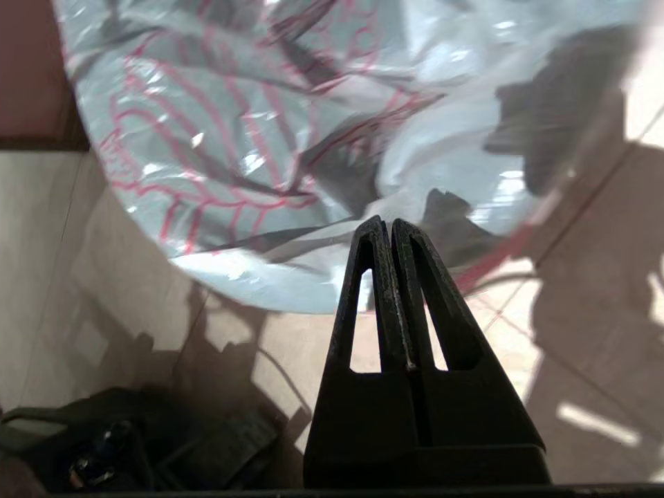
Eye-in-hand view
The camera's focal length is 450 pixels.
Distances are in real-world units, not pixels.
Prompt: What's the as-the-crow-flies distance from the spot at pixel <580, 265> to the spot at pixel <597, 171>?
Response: Roughly 3in in a straight line.

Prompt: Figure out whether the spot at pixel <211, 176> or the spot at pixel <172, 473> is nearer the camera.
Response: The spot at pixel <211, 176>.

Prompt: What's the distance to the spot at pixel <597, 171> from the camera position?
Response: 14in.

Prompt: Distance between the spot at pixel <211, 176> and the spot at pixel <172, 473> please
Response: Estimated: 15in.

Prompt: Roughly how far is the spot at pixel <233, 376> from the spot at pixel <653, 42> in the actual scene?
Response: 23in or so.

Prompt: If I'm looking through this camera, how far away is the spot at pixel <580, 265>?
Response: About 15in.

